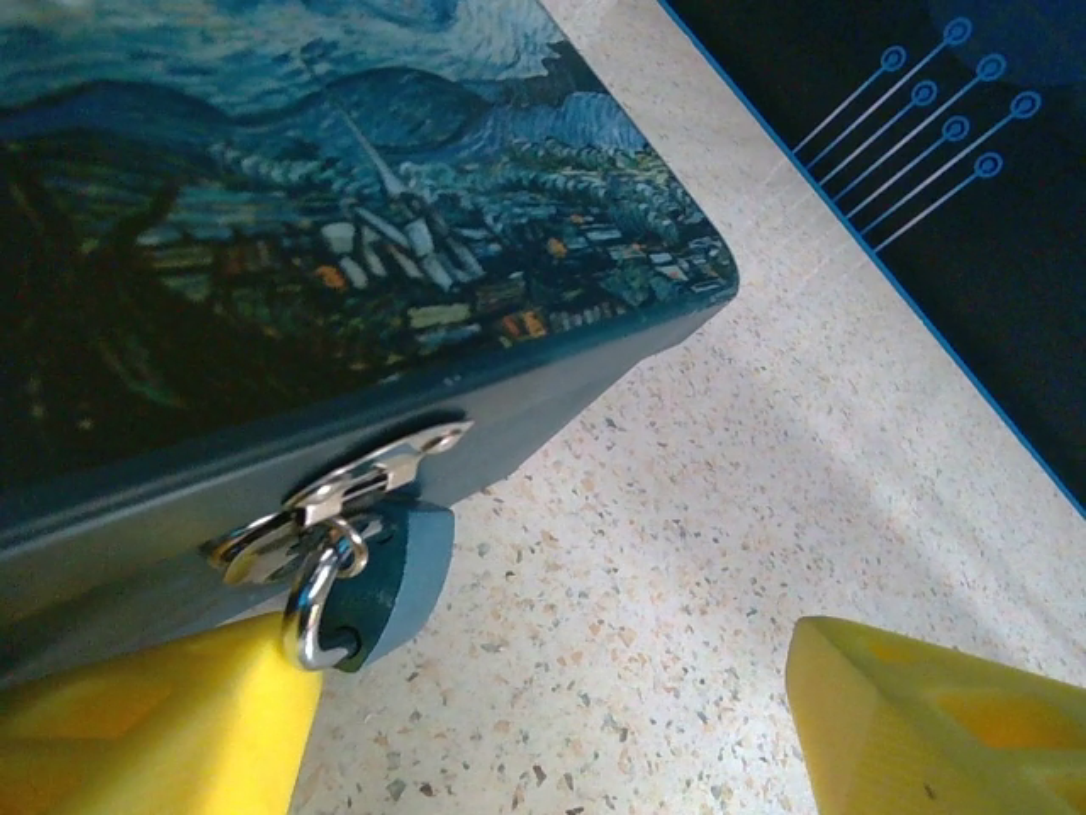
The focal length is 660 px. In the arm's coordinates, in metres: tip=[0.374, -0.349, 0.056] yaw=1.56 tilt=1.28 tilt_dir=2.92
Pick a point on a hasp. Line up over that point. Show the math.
Hasp: pixel (365, 477)
Spot straight below the gripper: (416, 724)
Offset right in the image ≈ -0.036 m
Offset up in the image ≈ 0.005 m
Image right, in the arm's axes = (cos(yaw), sin(yaw)) = (cos(1.56), sin(1.56)) = (0.011, 1.000)
Image up, in the arm's axes = (-sin(yaw), cos(yaw)) = (-1.000, 0.011)
Move = offset right · image right + offset up · image up = -0.036 · (0.011, 1.000) + 0.005 · (-1.000, 0.011) = (-0.005, -0.036) m
Target = tip + move = (0.374, -0.349) + (-0.005, -0.036) = (0.369, -0.385) m
Length of the move = √((-0.005)² + (-0.036)²) = 0.036 m
Lined up to begin with (within 0.02 m)? 0.036 ≥ 0.02, so no
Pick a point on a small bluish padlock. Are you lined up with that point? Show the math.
Small bluish padlock: pixel (387, 569)
Spot straight below the gripper: (416, 724)
Offset right in the image ≈ -0.022 m
Offset up in the image ≈ 0.010 m
Image right, in the arm's axes = (cos(yaw), sin(yaw)) = (cos(1.56), sin(1.56)) = (0.011, 1.000)
Image up, in the arm's axes = (-sin(yaw), cos(yaw)) = (-1.000, 0.011)
Move = offset right · image right + offset up · image up = -0.022 · (0.011, 1.000) + 0.010 · (-1.000, 0.011) = (-0.010, -0.022) m
Target = tip + move = (0.374, -0.349) + (-0.010, -0.022) = (0.364, -0.371) m
Length of the move = √((-0.010)² + (-0.022)²) = 0.024 m
Lined up (within 0.02 m)? 0.024 ≥ 0.02, so no
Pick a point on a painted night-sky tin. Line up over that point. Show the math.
Painted night-sky tin: pixel (341, 223)
Spot straight below the gripper: (416, 724)
Offset right in the image ≈ -0.049 m
Offset up in the image ≈ 0.020 m
Image right, in the arm's axes = (cos(yaw), sin(yaw)) = (cos(1.56), sin(1.56)) = (0.011, 1.000)
Image up, in the arm's axes = (-sin(yaw), cos(yaw)) = (-1.000, 0.011)
Move = offset right · image right + offset up · image up = -0.049 · (0.011, 1.000) + 0.020 · (-1.000, 0.011) = (-0.021, -0.049) m
Target = tip + move = (0.374, -0.349) + (-0.021, -0.049) = (0.353, -0.398) m
Length of the move = √((-0.021)² + (-0.049)²) = 0.053 m
Lined up to begin with (within 0.02 m)? 0.053 ≥ 0.02, so no
